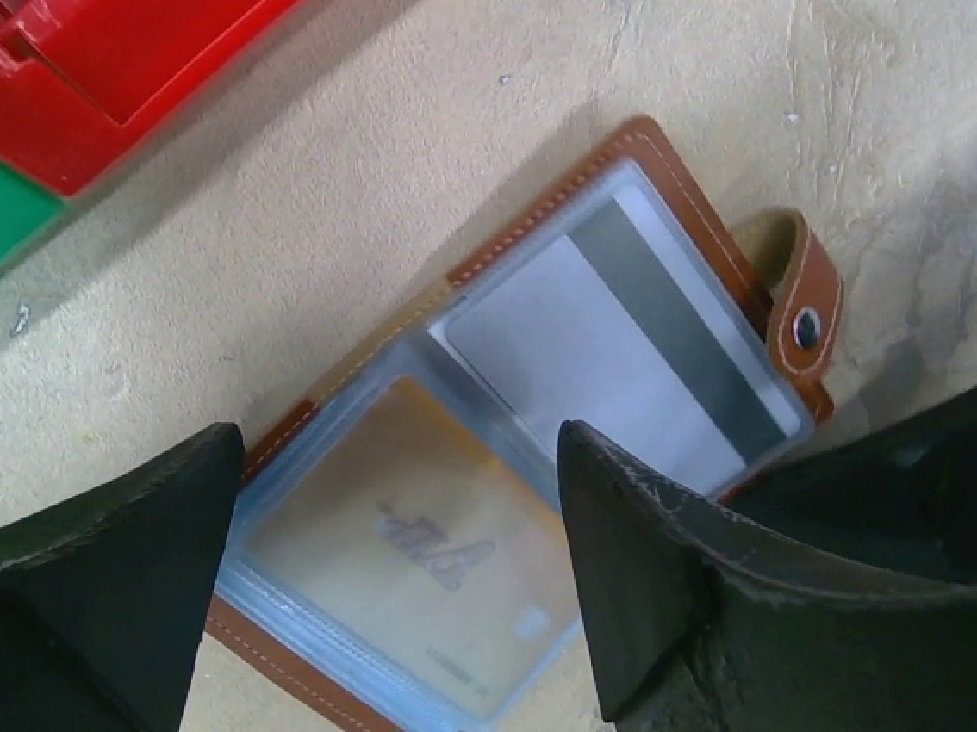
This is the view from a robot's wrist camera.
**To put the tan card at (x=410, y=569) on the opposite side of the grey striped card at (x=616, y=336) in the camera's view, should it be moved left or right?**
Right.

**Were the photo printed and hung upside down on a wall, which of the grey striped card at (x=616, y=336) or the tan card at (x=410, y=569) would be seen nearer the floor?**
The grey striped card.

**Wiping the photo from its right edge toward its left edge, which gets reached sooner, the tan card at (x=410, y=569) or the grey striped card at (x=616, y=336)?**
The grey striped card.

